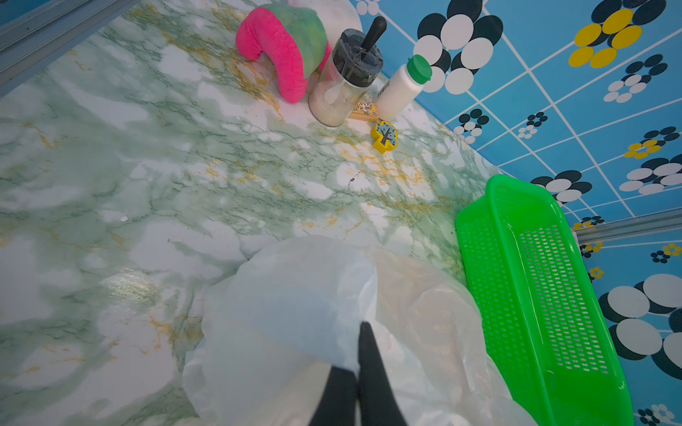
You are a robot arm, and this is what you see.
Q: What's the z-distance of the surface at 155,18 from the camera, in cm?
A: 28.7
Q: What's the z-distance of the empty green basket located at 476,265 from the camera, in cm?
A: 39.6
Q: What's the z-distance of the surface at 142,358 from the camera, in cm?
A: 19.2
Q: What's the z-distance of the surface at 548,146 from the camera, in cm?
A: 58.2
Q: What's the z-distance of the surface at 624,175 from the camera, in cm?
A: 59.6
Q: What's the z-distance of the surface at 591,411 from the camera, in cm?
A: 40.1
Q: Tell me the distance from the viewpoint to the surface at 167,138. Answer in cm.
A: 25.2
